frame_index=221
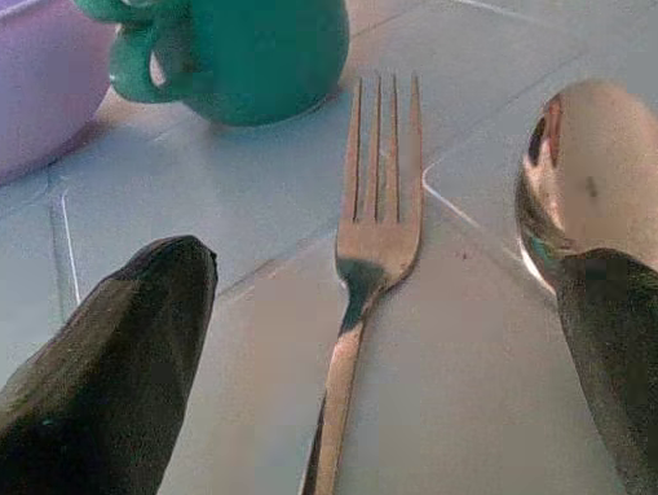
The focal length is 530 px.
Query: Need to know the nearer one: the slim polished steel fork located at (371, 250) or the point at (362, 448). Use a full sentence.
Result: The nearer to the camera, of the slim polished steel fork located at (371, 250) and the point at (362, 448), is the point at (362, 448).
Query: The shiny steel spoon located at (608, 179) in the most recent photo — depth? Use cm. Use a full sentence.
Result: The range from the camera to the shiny steel spoon located at (608, 179) in the most recent photo is 11.3 centimetres.
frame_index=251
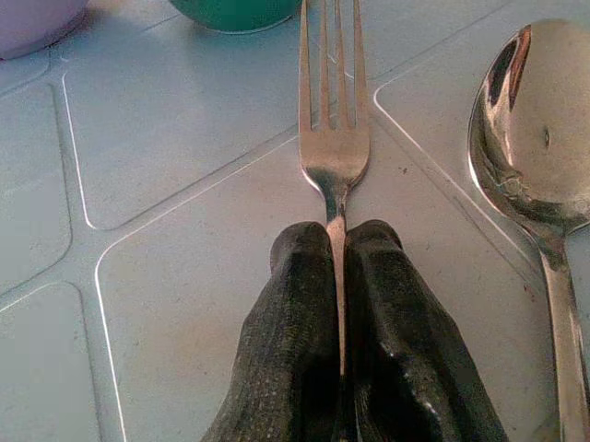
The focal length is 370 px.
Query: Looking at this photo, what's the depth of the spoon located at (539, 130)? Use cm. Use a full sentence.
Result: The spoon located at (539, 130) lies at roughly 10.6 centimetres from the camera.
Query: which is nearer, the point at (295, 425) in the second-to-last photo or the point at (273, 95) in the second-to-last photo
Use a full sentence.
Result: Of the point at (295, 425) in the second-to-last photo and the point at (273, 95) in the second-to-last photo, the camera is closer to the point at (295, 425) in the second-to-last photo.
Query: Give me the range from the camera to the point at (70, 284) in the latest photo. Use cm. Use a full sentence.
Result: The point at (70, 284) in the latest photo sits 10.6 centimetres from the camera.
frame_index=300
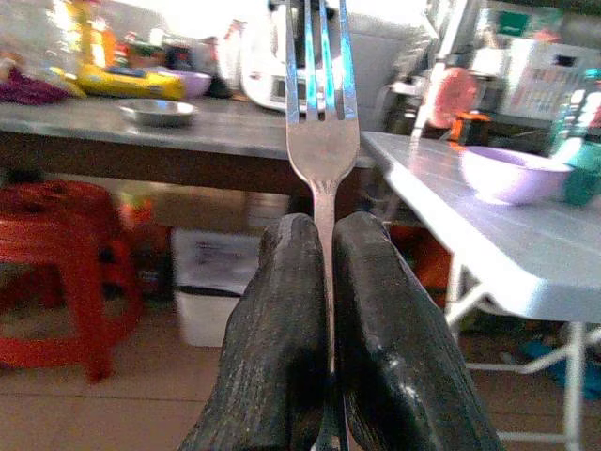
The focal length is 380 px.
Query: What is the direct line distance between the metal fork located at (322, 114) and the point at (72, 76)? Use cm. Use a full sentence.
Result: The distance separating the metal fork located at (322, 114) and the point at (72, 76) is roughly 95.4 centimetres.
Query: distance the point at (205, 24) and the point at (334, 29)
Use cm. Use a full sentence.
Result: The 3D distance between the point at (205, 24) and the point at (334, 29) comes to 121.9 centimetres.
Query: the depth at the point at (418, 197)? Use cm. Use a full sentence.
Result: The distance from the camera to the point at (418, 197) is 58.3 centimetres.
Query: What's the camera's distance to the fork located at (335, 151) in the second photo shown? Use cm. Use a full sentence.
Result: The fork located at (335, 151) in the second photo shown has a depth from the camera of 12.0 centimetres.
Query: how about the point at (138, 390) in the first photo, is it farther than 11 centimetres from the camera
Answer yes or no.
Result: no
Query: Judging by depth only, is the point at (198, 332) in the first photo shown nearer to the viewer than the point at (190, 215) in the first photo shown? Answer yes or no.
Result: yes
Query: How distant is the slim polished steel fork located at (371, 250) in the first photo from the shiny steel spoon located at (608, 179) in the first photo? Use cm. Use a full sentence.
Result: The direct distance between the shiny steel spoon located at (608, 179) in the first photo and the slim polished steel fork located at (371, 250) in the first photo works out to 5.7 centimetres.
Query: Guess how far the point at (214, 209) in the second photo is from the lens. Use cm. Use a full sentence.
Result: The estimated depth of the point at (214, 209) in the second photo from the camera is 11.5 centimetres.
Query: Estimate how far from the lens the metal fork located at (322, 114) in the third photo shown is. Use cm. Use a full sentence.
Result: Seen from the camera, the metal fork located at (322, 114) in the third photo shown lies at a depth of 12.6 centimetres.
